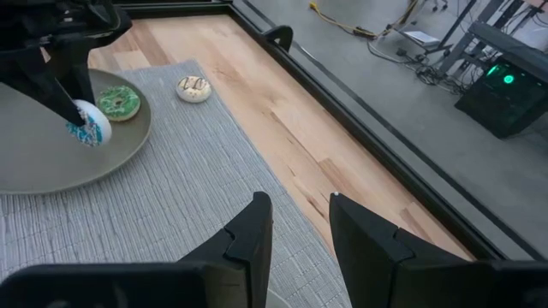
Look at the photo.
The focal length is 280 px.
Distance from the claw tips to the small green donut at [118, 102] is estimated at 32.6 cm.
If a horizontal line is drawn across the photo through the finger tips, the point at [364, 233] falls below it.
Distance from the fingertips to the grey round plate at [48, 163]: 31.0 cm.
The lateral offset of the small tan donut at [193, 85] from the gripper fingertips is 13.3 cm to the left.
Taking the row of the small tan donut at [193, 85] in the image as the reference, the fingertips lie below it.
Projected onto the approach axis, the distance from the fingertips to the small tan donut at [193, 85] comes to 32.5 cm.
